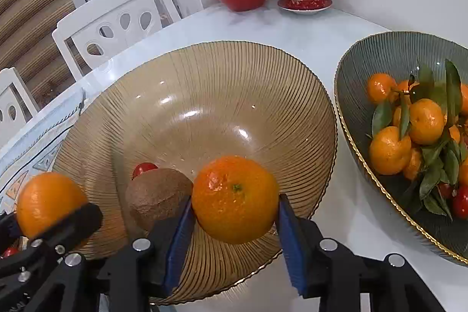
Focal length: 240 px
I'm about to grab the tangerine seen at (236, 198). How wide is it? Approx. 4.1 centimeters
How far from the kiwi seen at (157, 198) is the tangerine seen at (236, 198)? Approx. 9.3 centimeters
